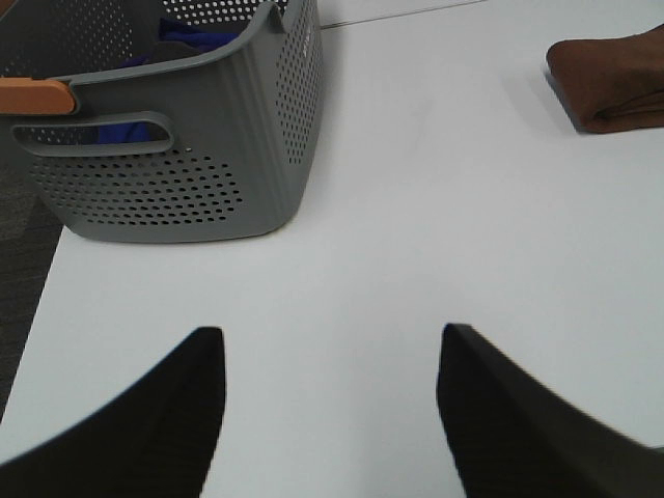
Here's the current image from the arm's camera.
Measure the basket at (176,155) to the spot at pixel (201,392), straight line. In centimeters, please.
30.9 cm
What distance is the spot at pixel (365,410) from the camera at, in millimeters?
363 mm
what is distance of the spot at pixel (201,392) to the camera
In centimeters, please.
10.0 cm
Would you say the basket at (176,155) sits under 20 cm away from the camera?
no
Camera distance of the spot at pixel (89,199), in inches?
17.2 in
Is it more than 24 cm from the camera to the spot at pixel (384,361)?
yes
